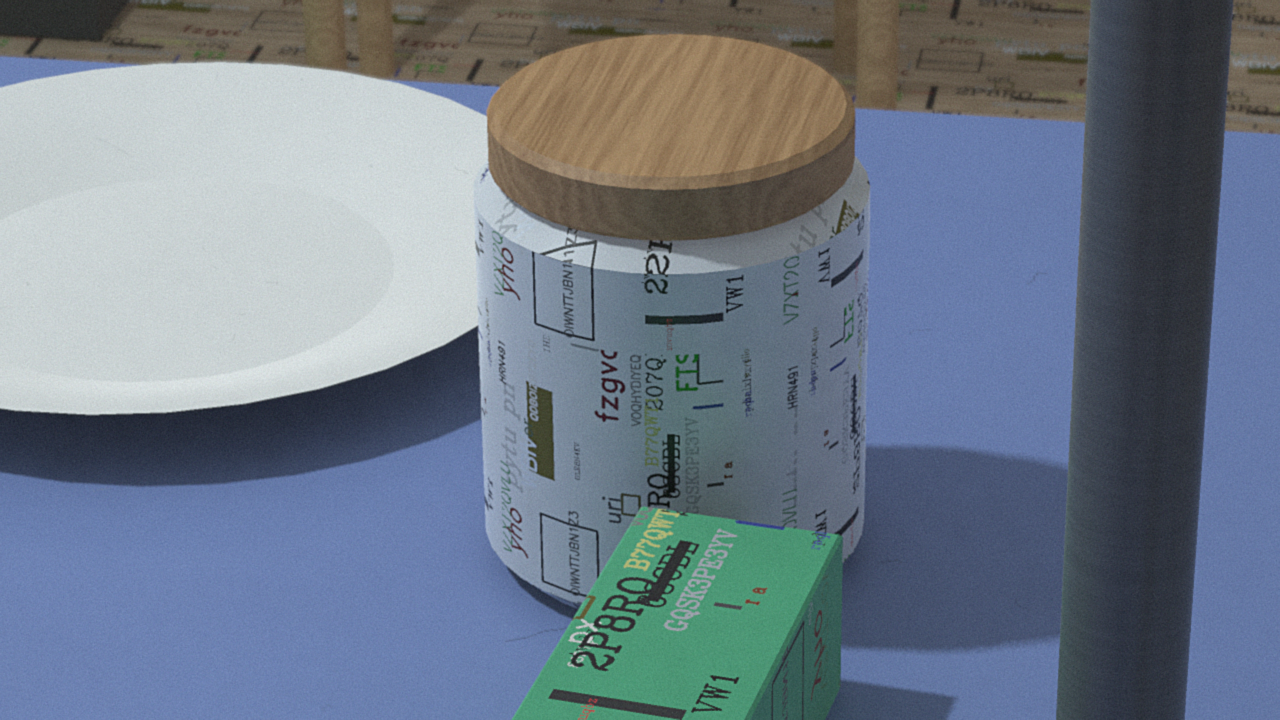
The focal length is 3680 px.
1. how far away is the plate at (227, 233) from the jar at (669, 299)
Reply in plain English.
Straight-line distance, the jar at (669, 299) to the plate at (227, 233): 247 millimetres.
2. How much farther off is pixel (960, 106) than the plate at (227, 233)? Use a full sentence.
The distance from the camera to pixel (960, 106) exceeds that to the plate at (227, 233) by 1888 millimetres.
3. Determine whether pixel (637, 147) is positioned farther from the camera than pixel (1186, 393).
Yes
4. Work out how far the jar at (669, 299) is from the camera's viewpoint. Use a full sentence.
The distance between the camera and the jar at (669, 299) comes out to 777 millimetres.
